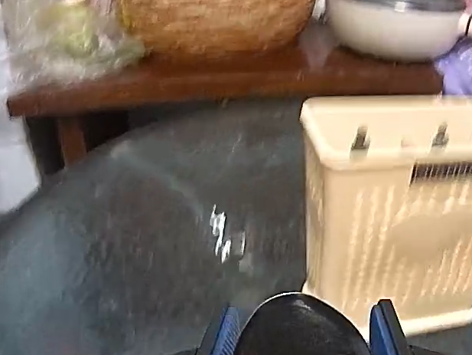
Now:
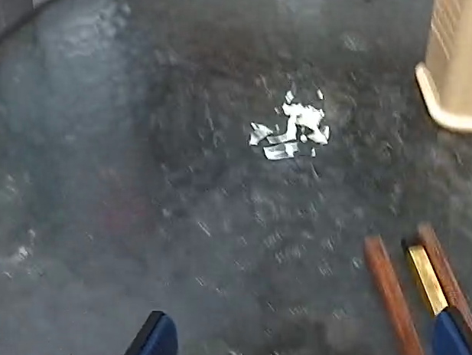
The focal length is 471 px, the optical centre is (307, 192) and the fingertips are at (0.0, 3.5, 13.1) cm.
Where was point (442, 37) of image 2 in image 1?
[313, 276]
